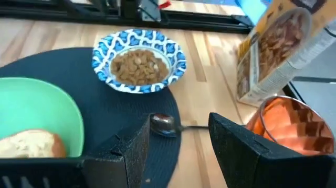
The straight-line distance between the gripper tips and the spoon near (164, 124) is 7.1 in.
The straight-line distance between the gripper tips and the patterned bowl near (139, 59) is 11.7 in.
